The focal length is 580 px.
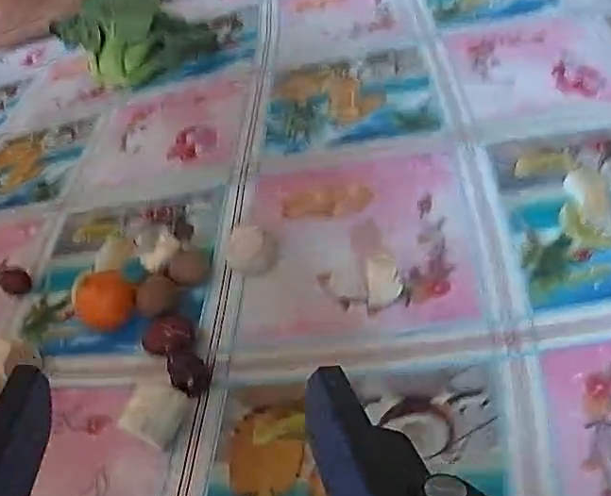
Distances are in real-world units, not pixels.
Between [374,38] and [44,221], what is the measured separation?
1.012 ft

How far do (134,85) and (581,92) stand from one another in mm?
389

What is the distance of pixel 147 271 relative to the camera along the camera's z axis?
1.039 ft

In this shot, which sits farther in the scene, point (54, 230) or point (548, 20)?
point (548, 20)

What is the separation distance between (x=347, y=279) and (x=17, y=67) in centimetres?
59.1

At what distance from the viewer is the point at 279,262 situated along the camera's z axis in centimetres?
31.5

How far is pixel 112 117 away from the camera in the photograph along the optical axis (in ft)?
1.601

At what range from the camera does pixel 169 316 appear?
30.2 centimetres

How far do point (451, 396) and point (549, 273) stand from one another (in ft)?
0.264

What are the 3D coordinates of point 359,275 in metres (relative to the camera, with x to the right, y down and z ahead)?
(0.028, 0.014, 0.295)

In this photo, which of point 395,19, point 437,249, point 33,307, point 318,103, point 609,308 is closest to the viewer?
point 609,308

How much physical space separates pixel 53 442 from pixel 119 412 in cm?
3.8

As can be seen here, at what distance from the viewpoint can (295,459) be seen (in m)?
0.231

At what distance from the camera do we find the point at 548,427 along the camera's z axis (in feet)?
0.701

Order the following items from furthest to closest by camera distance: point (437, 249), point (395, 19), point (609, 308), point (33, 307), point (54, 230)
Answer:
point (395, 19)
point (54, 230)
point (33, 307)
point (437, 249)
point (609, 308)

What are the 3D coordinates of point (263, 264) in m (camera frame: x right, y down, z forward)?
(-0.022, 0.009, 0.309)

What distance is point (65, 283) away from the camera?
34.3 centimetres

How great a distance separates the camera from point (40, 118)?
1.750 ft

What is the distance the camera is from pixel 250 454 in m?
0.237

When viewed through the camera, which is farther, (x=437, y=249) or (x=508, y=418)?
(x=437, y=249)

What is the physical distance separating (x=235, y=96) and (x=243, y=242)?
19.2 cm

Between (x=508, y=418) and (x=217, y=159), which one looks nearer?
(x=508, y=418)

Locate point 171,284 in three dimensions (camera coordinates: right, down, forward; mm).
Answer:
(-70, 19, 299)
